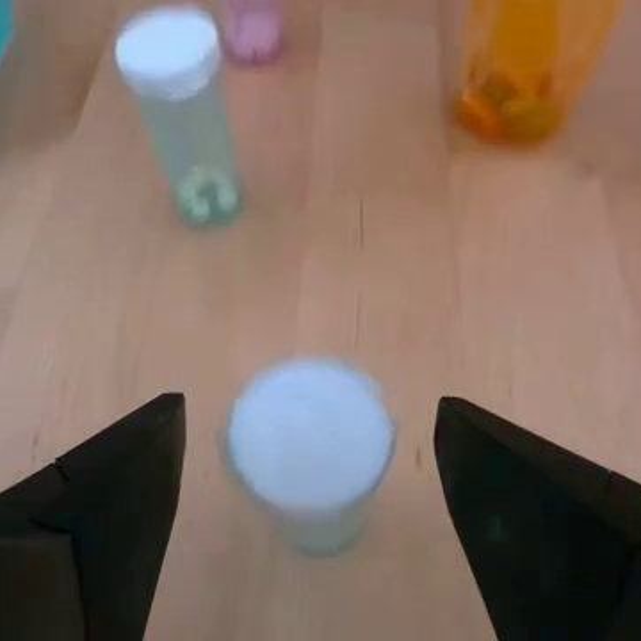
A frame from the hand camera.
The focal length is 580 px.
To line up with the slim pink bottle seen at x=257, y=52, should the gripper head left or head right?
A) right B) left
B) left
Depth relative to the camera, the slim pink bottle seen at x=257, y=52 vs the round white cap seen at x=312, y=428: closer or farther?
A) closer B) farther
B) farther
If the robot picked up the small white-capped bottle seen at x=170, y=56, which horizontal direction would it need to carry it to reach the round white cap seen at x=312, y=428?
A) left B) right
B) right
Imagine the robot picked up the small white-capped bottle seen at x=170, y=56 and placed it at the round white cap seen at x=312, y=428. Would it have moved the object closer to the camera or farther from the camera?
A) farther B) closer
B) closer
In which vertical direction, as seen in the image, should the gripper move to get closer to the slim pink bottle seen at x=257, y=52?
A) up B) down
A) up
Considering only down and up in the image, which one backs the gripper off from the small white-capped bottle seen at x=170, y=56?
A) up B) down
B) down
